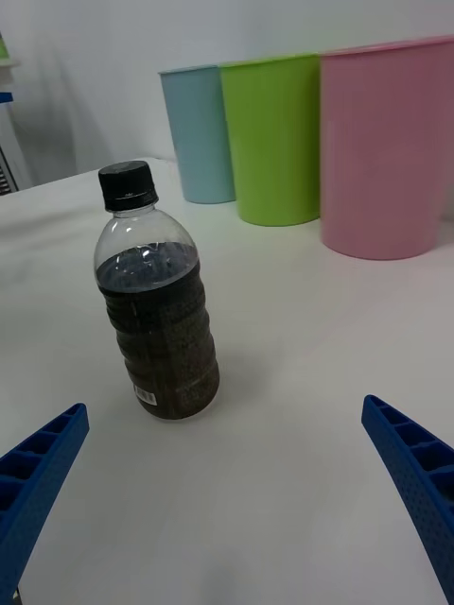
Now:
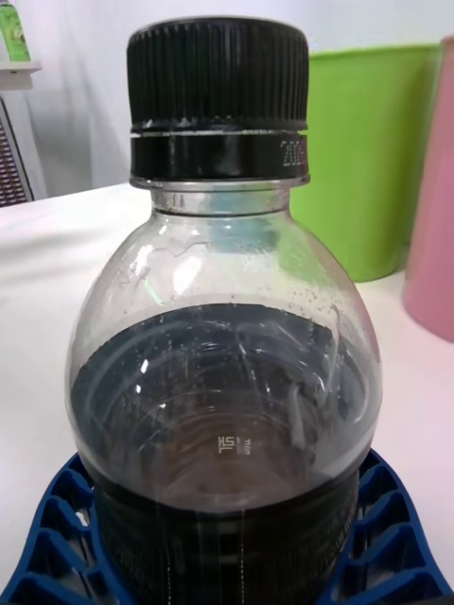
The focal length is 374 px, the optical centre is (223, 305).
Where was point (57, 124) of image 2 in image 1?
[37, 114]
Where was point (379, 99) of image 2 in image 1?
[288, 92]
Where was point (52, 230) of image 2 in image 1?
[55, 209]
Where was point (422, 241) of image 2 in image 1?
[323, 189]
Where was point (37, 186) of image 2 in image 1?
[20, 176]
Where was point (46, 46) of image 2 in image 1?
[20, 40]
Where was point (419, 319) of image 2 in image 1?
[327, 244]
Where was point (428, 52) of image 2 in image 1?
[317, 59]
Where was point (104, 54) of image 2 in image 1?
[79, 48]
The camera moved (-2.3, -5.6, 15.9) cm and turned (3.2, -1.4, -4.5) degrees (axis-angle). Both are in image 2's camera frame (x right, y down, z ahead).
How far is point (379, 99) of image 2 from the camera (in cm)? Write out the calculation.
In image 1: (288, 92)
Lens distortion: small
Without the rotation = (288, 92) rotated by (-3.2, 1.4, 4.5) degrees = (311, 124)
Disparity in x = 311 − 379 = -68 px
Pixels from centre = 311 − 223 = 88 px
Depth = (focal length × move right − pixels from centre × move ahead) ÷ disparity = (374 × (-2.3) − 88 × 15.9) ÷ (-68) = (-860.2 − 1399.2) ÷ (-68) = -2259.4 ÷ (-68) = 33.2 cm
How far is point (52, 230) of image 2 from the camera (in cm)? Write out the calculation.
In image 1: (55, 209)
Lens distortion: small
Without the rotation = (55, 209) rotated by (-3.2, 1.4, 4.5) degrees = (75, 220)
Disparity in x = 75 − 52 = 23 px
Pixels from centre = 75 − 223 = -148 px
Depth = (focal length × move right − pixels from centre × move ahead) ÷ disparity = (374 × (-2.3) − (-148) × 15.9) ÷ 23 = (-860.2 − (-2353.2)) ÷ 23 = 1493 ÷ 23 = 64.9 cm
